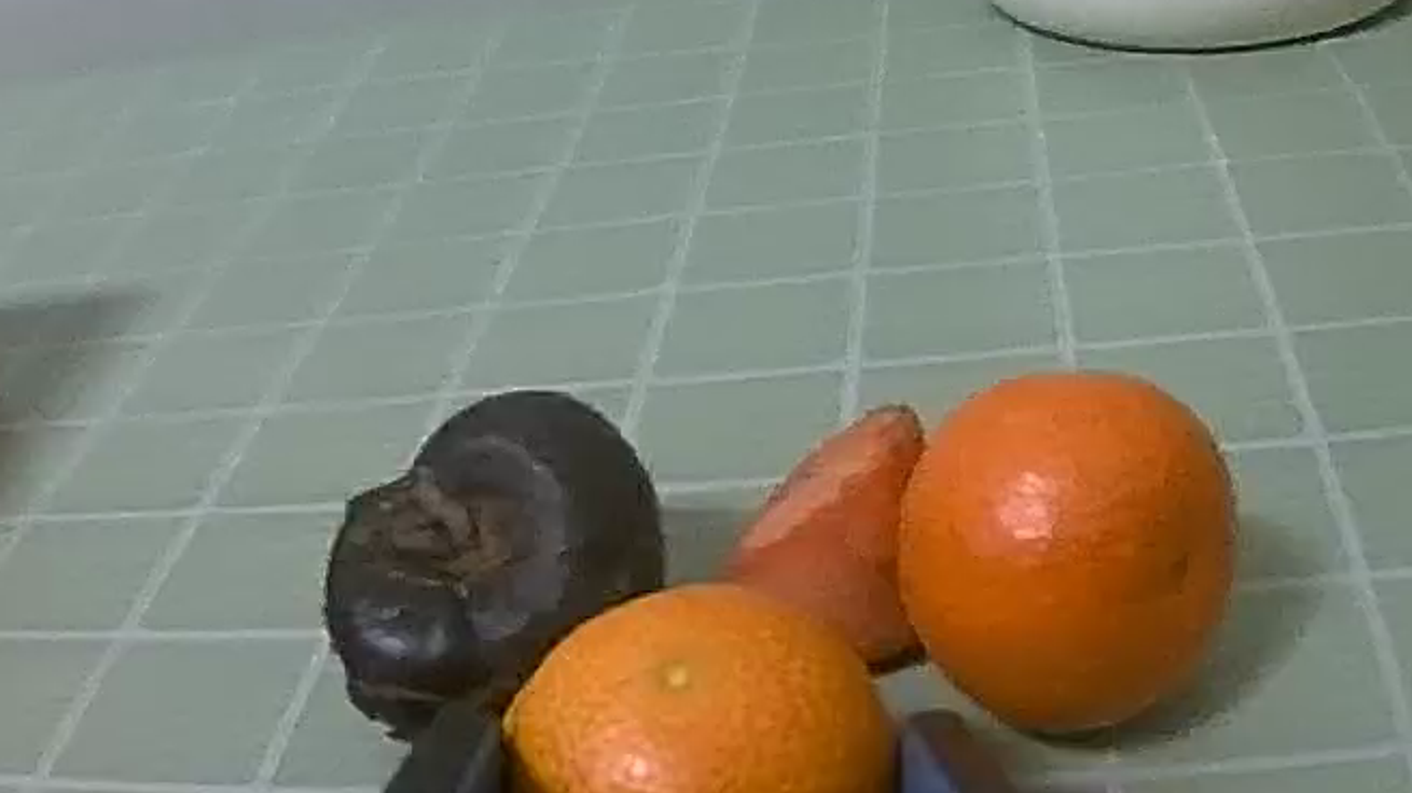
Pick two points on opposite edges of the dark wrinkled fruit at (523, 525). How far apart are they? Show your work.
Physical span ≈ 4.8 cm
Edges: (342, 669), (630, 442)
Apparent span = √((630 - 342)² + (669 - 442)²) = 367 px
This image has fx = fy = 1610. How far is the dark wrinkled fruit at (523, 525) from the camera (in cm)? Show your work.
Distance = focal length × physical span / apparent span = 1610 × 4.8 / 367 = 21.1 cm
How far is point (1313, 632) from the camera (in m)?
0.201
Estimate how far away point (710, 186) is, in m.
0.355
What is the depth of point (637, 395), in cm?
28.4
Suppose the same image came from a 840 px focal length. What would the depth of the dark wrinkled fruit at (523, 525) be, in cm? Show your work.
Distance = focal length × physical span / apparent span = 840 × 4.8 / 367 = 11.0 cm
